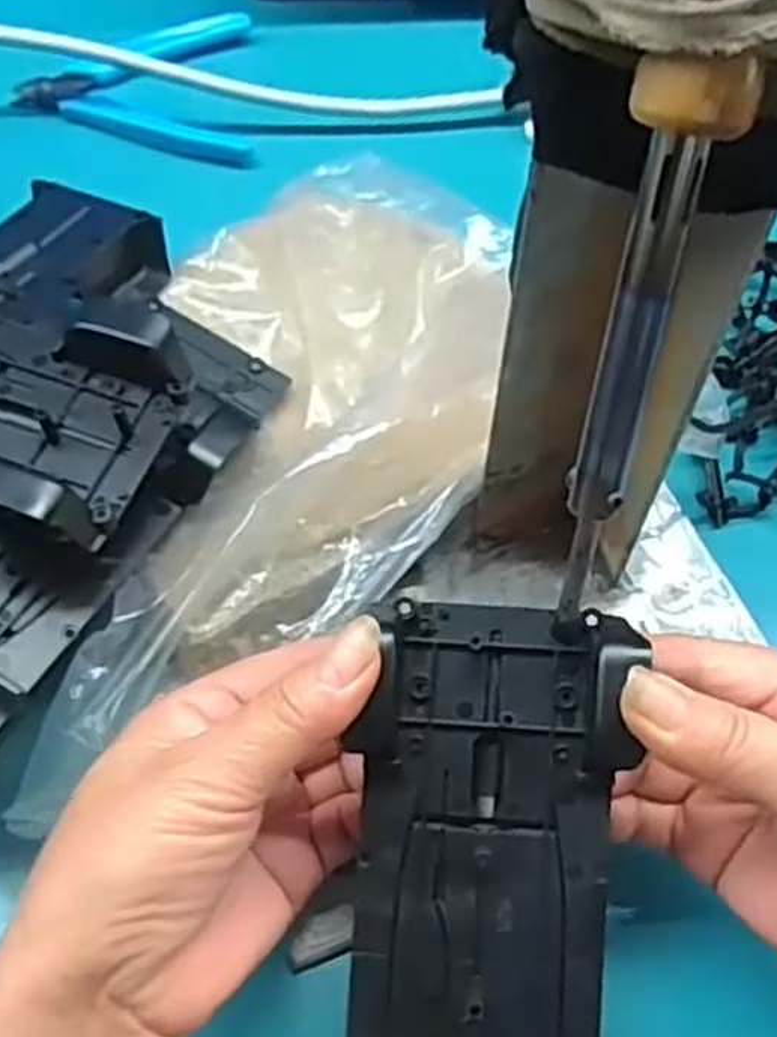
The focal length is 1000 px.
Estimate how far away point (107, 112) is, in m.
0.46
